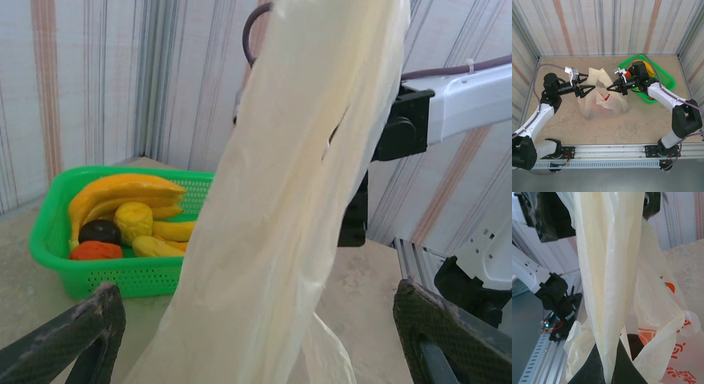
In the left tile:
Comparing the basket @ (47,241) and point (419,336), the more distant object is the basket @ (47,241).
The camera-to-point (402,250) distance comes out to 74.7 cm.
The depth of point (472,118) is 30.0 cm.
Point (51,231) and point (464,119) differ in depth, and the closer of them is point (464,119).
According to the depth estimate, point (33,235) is 38.1 cm from the camera.
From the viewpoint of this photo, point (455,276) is 44.6 cm away.
